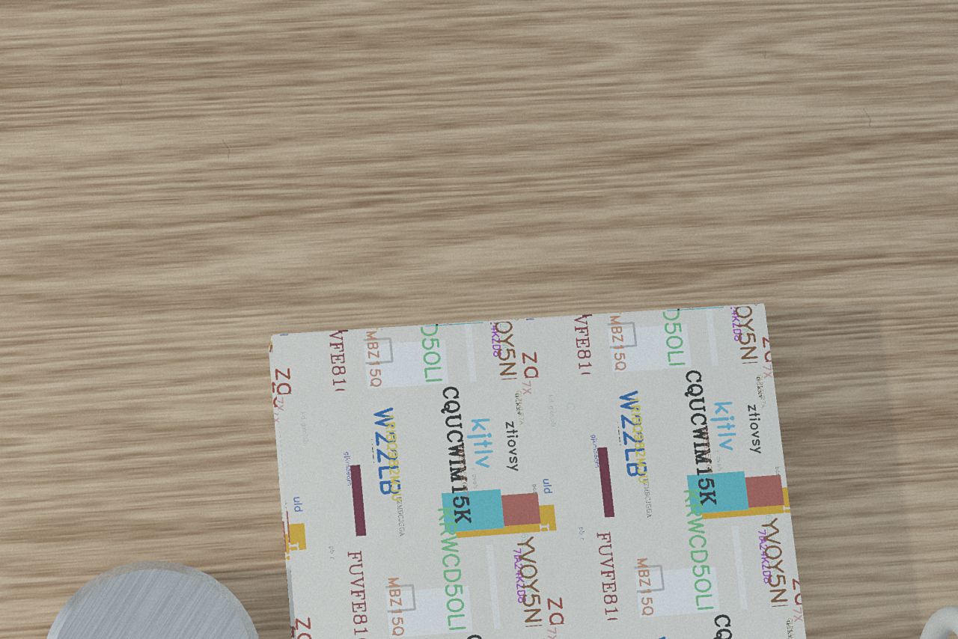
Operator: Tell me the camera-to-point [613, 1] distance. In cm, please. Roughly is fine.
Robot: 114 centimeters.
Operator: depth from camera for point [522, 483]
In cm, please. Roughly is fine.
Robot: 106 centimeters.
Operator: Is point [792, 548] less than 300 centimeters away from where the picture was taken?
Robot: Yep.
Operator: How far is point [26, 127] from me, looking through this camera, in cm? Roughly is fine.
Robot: 109 centimeters.
